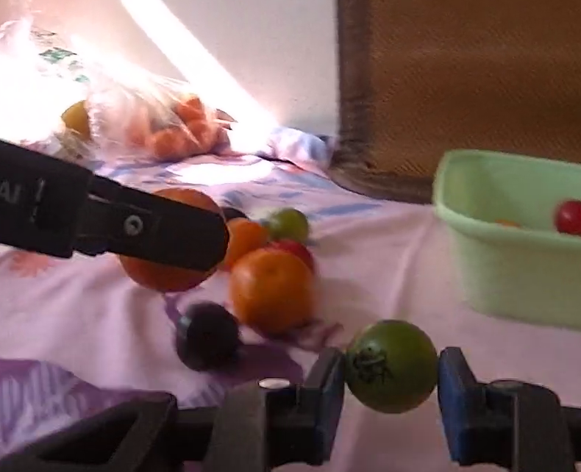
How far off is pixel column 27, row 186 from whoever took this picture in millimeters? Digits only. 162
How far is the green tomato at column 392, row 365 from me, looking through this camera in millimeters? Digits only. 126
the depth at the dark tomato at column 208, row 334 in millimeters? Digits only. 225
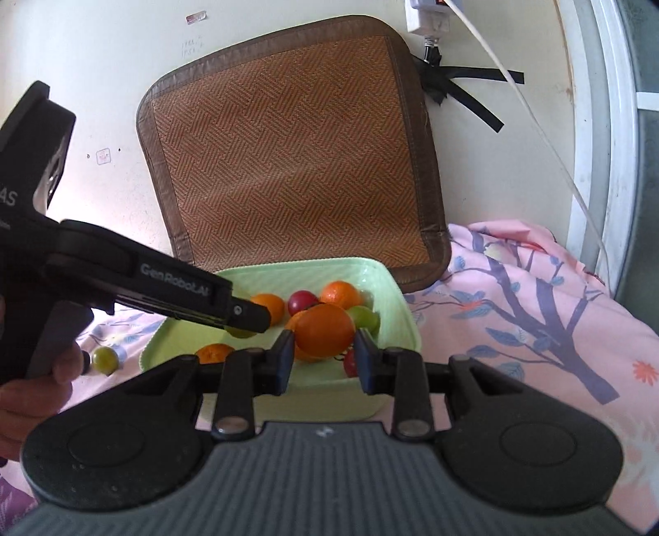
How far off is the green bowl at column 396, row 297 from whoever took this picture in millimeters? Digits only. 216
How far is the orange fruit at column 324, row 333 from me, looking through this camera in millimeters? Digits only. 139
the depth at pixel column 270, row 238 in millimeters? Digits only. 407
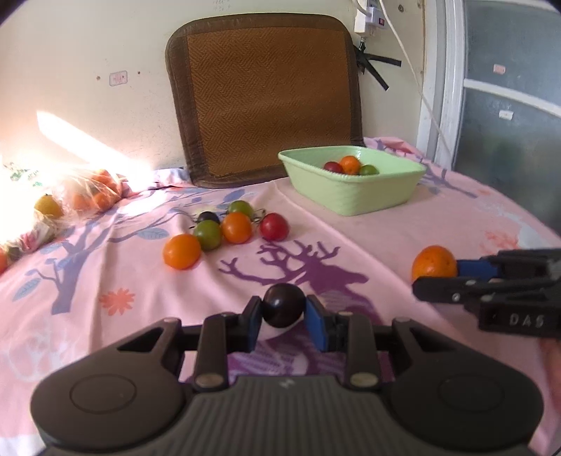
How far off is the pink sheet at column 105, row 316 from whoever took this picture in millimeters? Digits only. 161
How far is the dark fruit at column 284, row 310 from me, looking through this camera in millimeters? Digits only. 139
the depth at the orange fruit at column 181, row 251 in millimeters? Digits only. 209
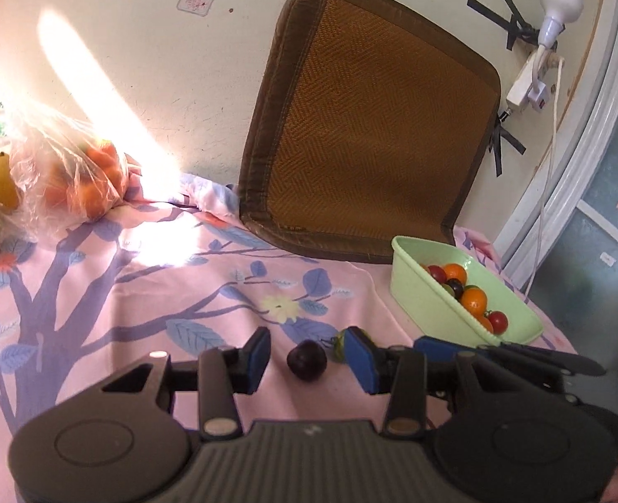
How far off is the dark purple fruit at column 307, row 360 from whoever took this picture in millimeters? Digits only. 175
How far is pixel column 411, row 5 from me, looking through this camera in millimeters? Digits only. 285
the depth at pixel column 429, row 41 in millimeters? Digits only. 312
